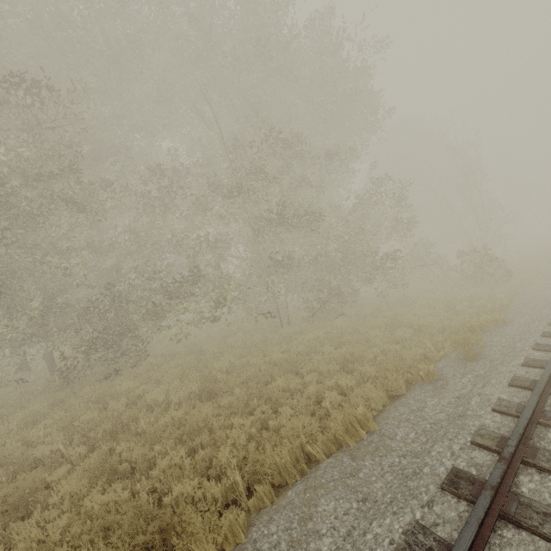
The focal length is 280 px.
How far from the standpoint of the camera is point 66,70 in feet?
36.0

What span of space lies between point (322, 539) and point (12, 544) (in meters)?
4.54

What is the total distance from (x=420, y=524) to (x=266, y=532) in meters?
1.74

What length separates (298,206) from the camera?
1257 centimetres

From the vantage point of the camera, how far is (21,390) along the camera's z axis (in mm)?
10227

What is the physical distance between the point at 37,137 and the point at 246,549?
38.7 feet

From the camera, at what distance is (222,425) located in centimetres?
613

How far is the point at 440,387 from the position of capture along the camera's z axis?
569 cm

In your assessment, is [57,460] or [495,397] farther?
[57,460]

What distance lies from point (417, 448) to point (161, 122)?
53.5 feet

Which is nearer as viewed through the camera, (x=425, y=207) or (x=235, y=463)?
(x=235, y=463)

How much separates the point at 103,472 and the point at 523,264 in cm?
2383

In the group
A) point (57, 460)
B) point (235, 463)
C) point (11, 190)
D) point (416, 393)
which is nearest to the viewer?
point (235, 463)

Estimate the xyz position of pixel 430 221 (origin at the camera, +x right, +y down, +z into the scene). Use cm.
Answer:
(1574, -548, 2806)

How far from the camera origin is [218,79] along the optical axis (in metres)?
12.4

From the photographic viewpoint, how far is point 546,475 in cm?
324

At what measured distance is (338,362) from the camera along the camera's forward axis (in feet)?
27.8

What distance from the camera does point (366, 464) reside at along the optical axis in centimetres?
405

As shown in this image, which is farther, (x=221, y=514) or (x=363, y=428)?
(x=363, y=428)

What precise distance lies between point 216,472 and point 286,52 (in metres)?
16.8

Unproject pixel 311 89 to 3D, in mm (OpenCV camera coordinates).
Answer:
(1828, -9491, 14094)

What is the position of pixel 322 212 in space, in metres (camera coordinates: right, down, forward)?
(2.20, -2.97, 12.93)

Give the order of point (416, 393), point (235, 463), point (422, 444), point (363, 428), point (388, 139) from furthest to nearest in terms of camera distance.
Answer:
1. point (388, 139)
2. point (416, 393)
3. point (363, 428)
4. point (235, 463)
5. point (422, 444)
